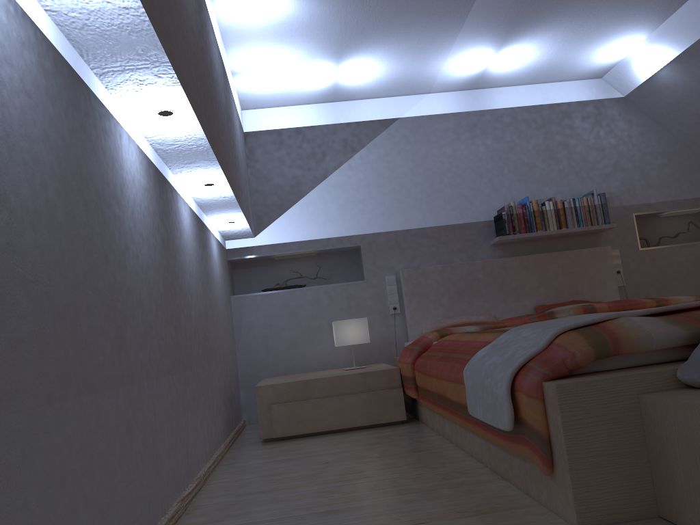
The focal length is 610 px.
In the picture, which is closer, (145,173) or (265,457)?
(145,173)

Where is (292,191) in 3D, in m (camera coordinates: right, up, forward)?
(-0.44, 0.54, 4.66)

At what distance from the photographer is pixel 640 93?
4808 mm

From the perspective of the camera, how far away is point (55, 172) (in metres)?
1.36

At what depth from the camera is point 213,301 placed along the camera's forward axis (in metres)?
3.60

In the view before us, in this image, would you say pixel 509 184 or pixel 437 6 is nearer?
pixel 437 6

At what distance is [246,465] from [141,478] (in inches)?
47.0

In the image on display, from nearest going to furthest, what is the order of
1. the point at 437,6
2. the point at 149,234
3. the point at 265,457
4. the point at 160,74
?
the point at 160,74, the point at 149,234, the point at 265,457, the point at 437,6

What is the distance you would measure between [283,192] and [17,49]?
135 inches

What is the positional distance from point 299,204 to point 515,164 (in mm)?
1748

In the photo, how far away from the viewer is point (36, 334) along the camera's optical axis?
1.17 metres

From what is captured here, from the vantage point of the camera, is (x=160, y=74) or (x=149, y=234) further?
(x=149, y=234)

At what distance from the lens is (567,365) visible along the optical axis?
5.40ft

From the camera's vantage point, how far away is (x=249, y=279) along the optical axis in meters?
4.84

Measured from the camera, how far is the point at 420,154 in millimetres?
4769

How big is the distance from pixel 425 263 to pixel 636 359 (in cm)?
297

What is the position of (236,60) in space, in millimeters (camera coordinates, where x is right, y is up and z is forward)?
(-727, 1297, 3894)

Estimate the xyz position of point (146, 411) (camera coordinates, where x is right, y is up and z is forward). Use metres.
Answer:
(-0.63, -0.46, 1.89)

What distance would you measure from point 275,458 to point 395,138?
2743mm

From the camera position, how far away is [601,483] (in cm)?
152

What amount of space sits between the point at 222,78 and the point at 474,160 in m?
2.24

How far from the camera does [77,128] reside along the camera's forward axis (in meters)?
1.54

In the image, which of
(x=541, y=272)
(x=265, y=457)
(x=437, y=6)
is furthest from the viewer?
(x=541, y=272)
